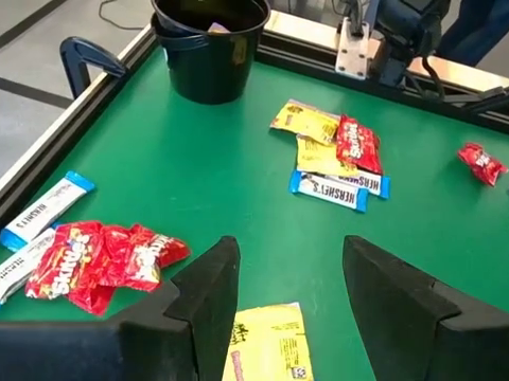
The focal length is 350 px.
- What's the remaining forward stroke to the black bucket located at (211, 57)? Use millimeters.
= 335
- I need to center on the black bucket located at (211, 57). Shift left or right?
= left
